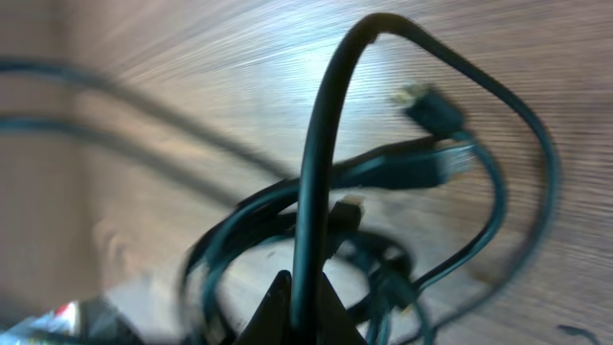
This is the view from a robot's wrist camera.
Using depth, how far is pixel (238, 69) from pixel (486, 292) (mm)? 284 millimeters
Judging by depth only, is pixel (393, 108) nearer to the viewer than pixel (238, 69)? Yes or no? yes
Could you check if pixel (486, 292) is closer to the camera than 300 millimeters? Yes or no? yes
Tell me the distance from the viewpoint to pixel (150, 311). [mm] 602 millimeters
Please verify whether the lens is less than 160 millimeters from pixel (428, 194). Yes or no? no
Figure out whether pixel (169, 95) or pixel (383, 145) is nearer the camera. pixel (383, 145)
Judging from the image, how far is pixel (393, 108) from pixel (383, 145) (mm)? 27 millimeters
